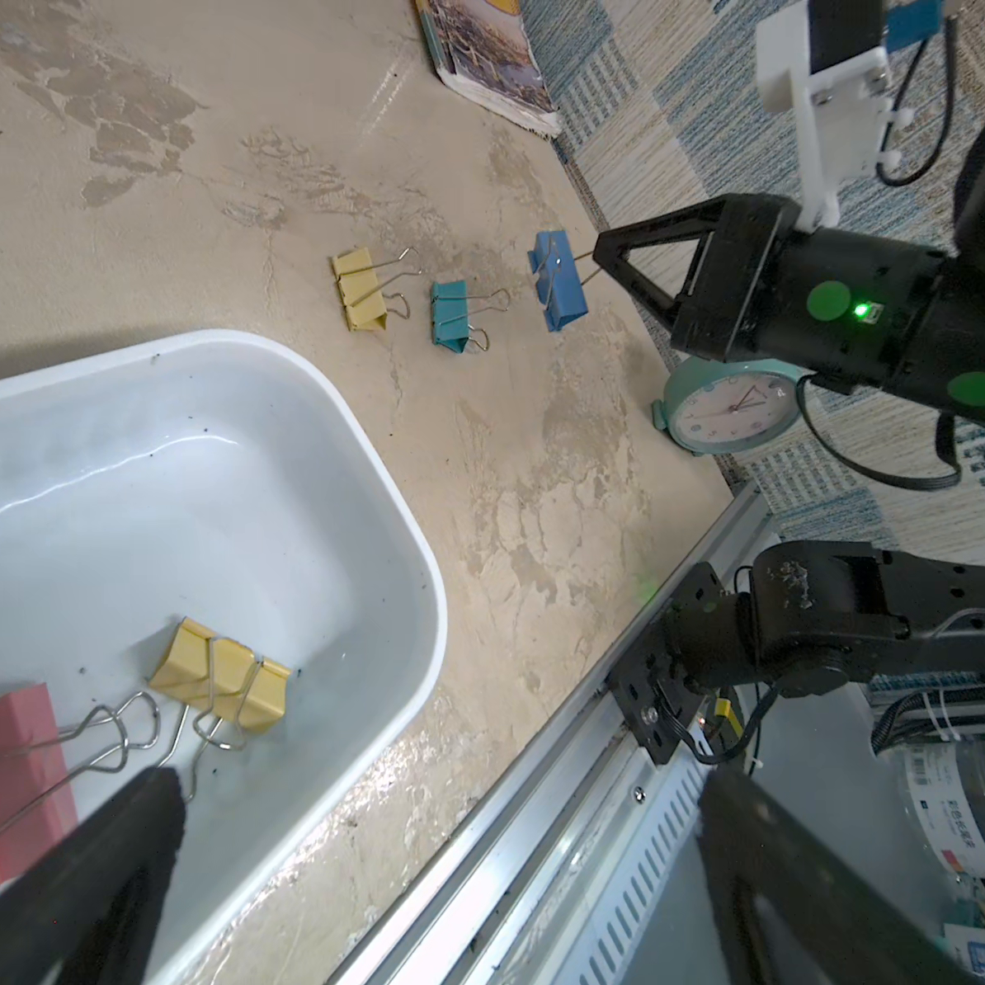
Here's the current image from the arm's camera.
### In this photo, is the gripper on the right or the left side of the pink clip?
right

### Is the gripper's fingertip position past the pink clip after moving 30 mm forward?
No.

